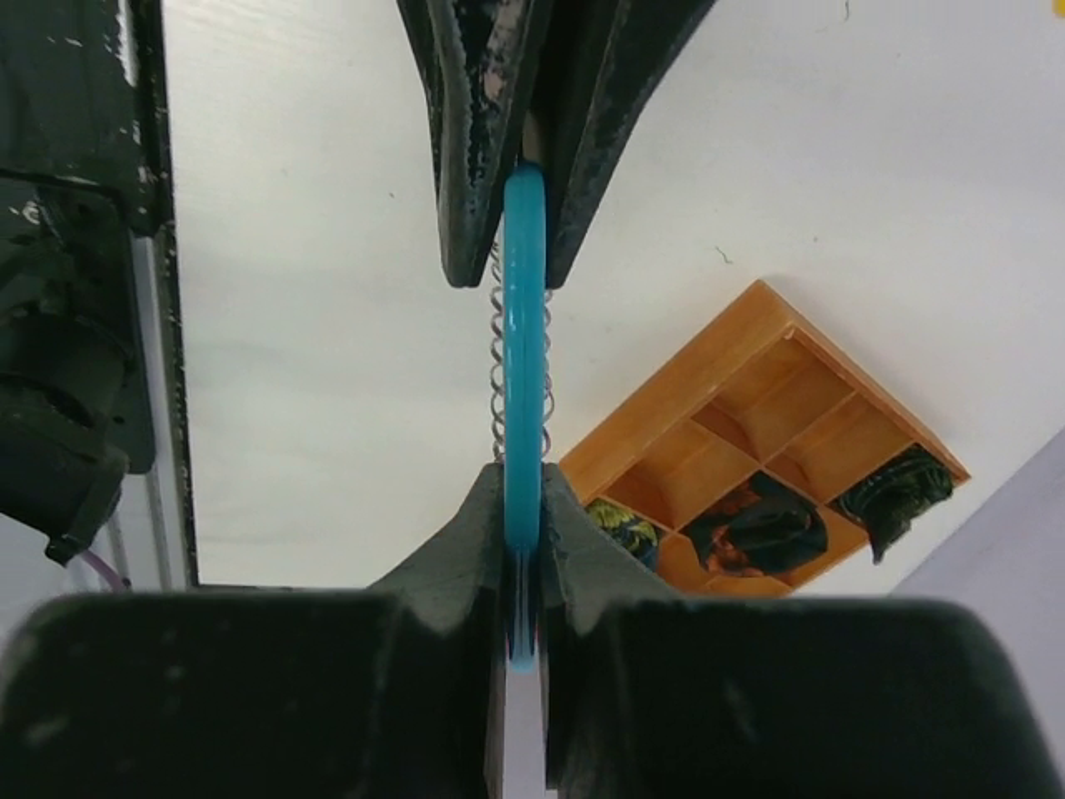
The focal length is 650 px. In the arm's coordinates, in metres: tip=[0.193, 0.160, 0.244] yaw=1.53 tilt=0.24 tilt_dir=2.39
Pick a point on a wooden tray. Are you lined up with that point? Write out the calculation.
Wooden tray: pixel (759, 395)
Going straight down, the gripper lands at: (452, 132)
Error right in the image ≈ 0.211 m
Error up in the image ≈ -0.196 m
Image right, in the arm's axes = (cos(yaw), sin(yaw)) = (cos(1.53), sin(1.53)) = (0.041, 0.999)
Image up, in the arm's axes = (-sin(yaw), cos(yaw)) = (-0.999, 0.041)
Move = error right * image right + error up * image up = 0.211 * (0.041, 0.999) + (-0.196) * (-0.999, 0.041) = (0.204, 0.203) m
New position = tip + move = (0.193, 0.160) + (0.204, 0.203) = (0.397, 0.363) m
Distance to move = sqrt(0.204^2 + 0.203^2) = 0.288 m
Lined up (within 0.02 m)? 0.288 >= 0.02, so no
